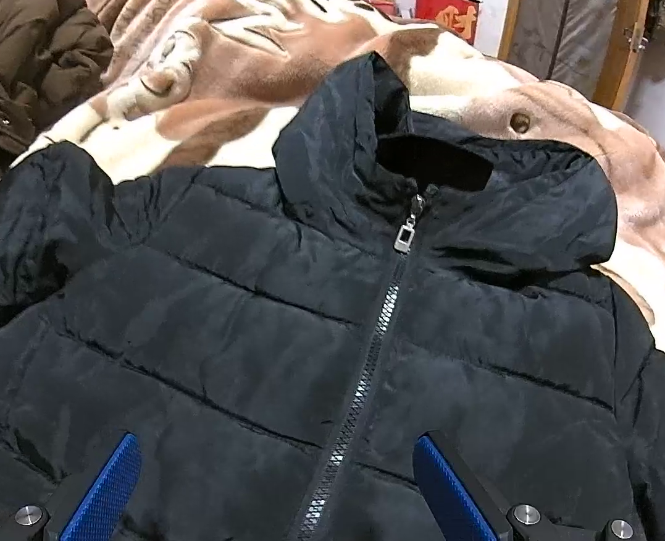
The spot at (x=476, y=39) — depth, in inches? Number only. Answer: 81.6
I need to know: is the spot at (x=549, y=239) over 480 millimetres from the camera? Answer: No
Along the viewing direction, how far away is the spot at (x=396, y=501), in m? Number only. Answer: 0.149
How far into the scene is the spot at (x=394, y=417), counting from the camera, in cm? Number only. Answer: 17.8
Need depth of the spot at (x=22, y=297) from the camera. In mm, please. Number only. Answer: 189
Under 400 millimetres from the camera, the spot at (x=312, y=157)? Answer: Yes
